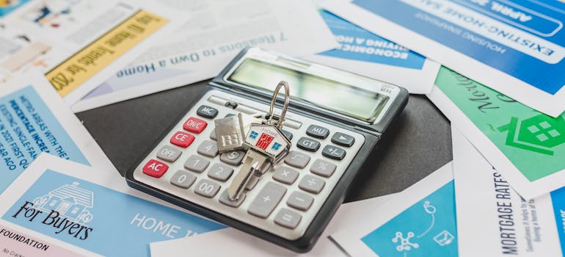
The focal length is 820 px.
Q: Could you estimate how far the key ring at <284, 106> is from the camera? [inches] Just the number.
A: 19.7
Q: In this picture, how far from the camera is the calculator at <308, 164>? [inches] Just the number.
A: 18.8
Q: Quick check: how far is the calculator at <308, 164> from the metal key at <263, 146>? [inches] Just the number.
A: 1.1
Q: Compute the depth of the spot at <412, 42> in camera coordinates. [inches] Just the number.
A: 23.4
